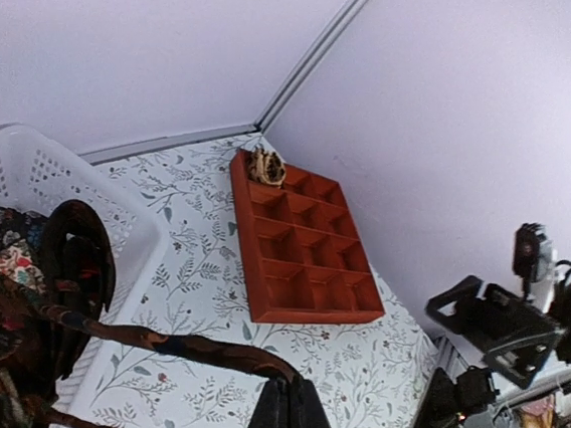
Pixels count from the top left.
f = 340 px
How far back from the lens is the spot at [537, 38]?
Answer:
48.4 cm.
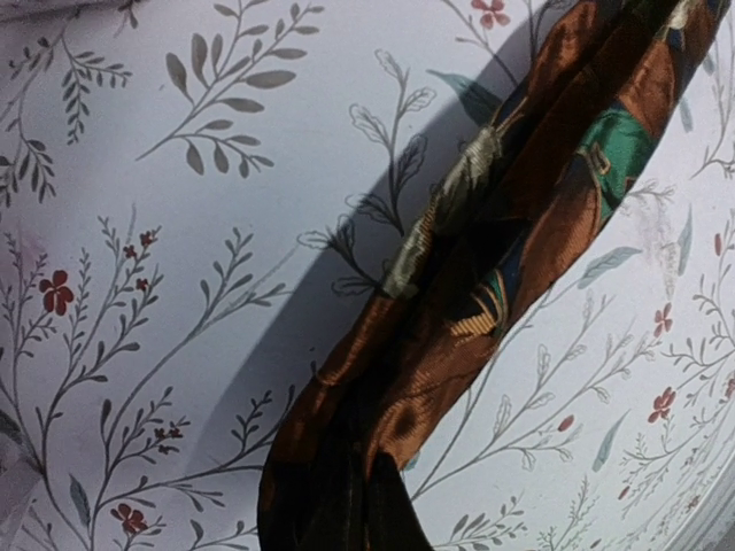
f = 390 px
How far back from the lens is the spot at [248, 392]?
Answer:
11.1 cm.
